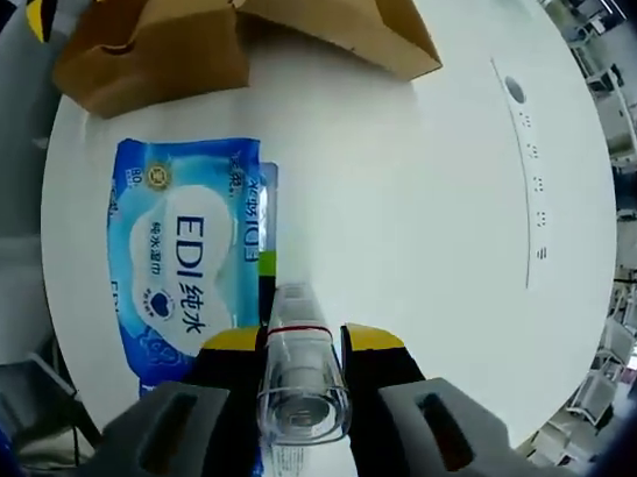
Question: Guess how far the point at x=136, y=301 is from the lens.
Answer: Roughly 0.128m.

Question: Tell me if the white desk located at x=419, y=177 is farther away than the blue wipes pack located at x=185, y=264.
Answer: yes

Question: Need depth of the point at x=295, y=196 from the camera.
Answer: Looks like 0.175m.

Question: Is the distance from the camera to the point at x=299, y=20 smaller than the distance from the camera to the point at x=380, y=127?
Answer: yes

